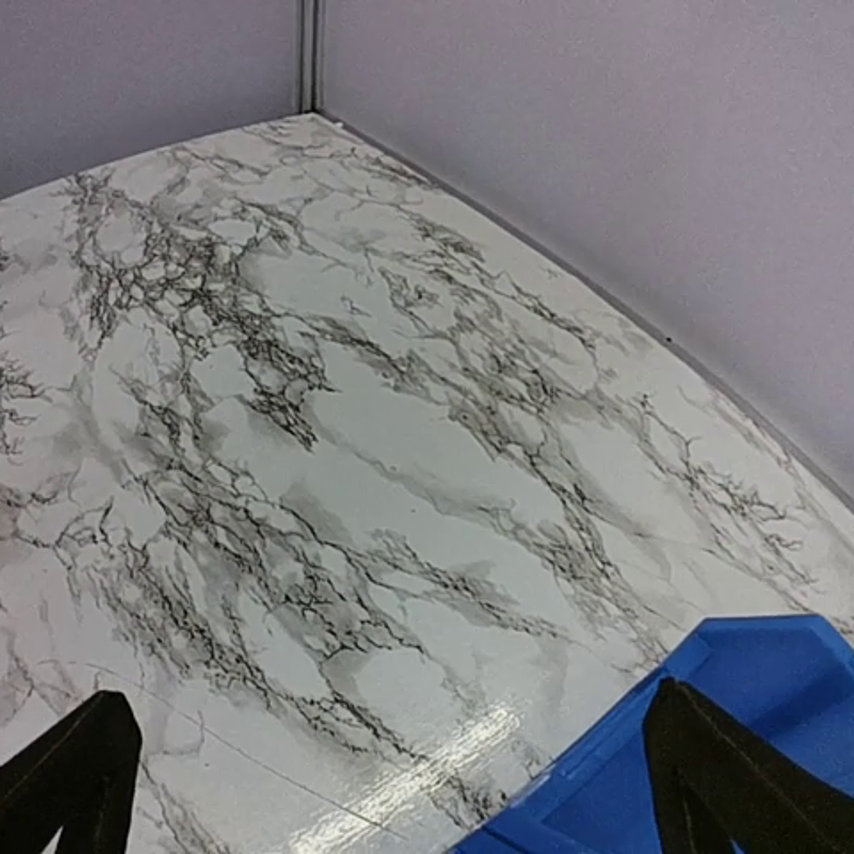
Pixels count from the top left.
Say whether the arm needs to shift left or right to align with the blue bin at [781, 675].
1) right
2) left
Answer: 1) right
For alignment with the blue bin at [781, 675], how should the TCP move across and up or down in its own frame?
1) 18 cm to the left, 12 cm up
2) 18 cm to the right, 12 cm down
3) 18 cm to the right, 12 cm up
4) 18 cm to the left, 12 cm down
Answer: 2) 18 cm to the right, 12 cm down
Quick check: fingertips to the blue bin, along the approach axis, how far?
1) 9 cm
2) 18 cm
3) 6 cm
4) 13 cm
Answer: 1) 9 cm
